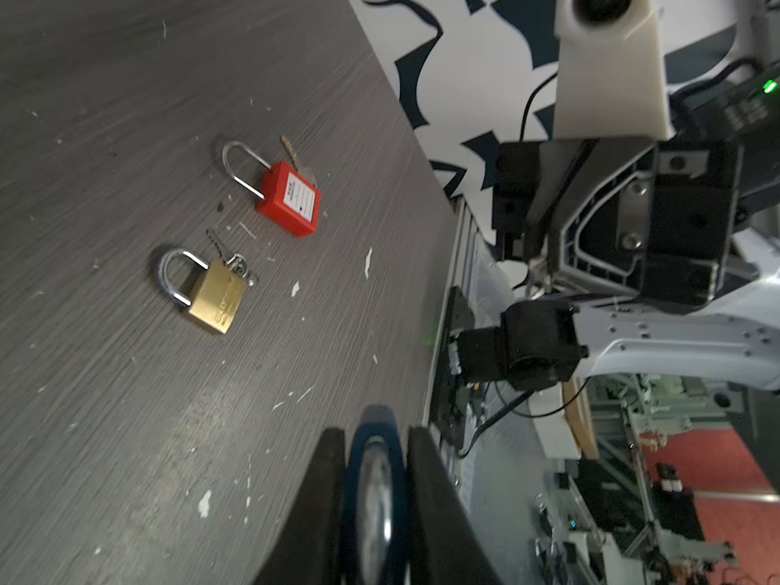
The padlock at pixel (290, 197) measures 3.3 centimeters across.
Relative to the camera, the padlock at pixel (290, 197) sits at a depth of 28.7 centimeters.
